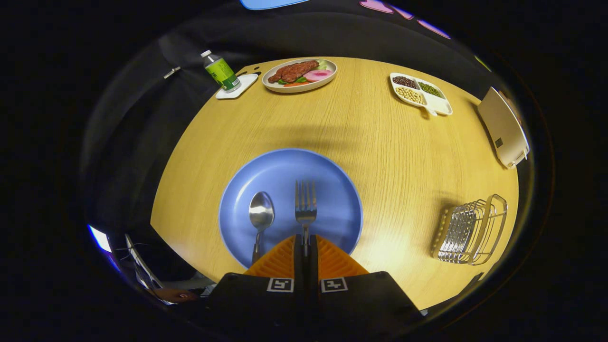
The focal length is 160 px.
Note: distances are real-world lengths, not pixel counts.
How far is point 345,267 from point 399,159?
204 mm

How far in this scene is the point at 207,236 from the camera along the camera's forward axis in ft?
0.749

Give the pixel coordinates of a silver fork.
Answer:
(305, 204)

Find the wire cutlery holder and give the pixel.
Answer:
(470, 230)

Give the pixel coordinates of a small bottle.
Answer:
[221, 71]

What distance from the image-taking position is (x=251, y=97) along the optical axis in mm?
358

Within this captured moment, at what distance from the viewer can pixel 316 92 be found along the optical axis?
0.312m

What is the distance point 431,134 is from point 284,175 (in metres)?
0.285

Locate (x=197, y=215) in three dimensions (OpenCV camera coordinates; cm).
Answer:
(-22.2, 8.8, 24.9)

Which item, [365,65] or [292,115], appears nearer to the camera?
[292,115]

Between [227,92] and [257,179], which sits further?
[227,92]

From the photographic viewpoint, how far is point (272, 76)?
13.84 inches

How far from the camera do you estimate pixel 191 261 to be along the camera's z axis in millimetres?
213

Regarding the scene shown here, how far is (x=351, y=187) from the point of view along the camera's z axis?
191 millimetres

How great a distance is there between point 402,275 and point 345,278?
17.1 centimetres

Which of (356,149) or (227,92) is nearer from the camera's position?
(356,149)

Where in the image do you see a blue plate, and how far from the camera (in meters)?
(327,189), 0.212 meters

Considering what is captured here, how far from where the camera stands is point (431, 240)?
0.156 m

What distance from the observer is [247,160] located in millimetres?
271

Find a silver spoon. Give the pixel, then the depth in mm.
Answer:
(261, 216), 212 mm

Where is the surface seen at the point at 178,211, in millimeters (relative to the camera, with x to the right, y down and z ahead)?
(-303, 92, 263)

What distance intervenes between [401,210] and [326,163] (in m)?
0.133

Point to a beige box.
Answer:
(503,126)
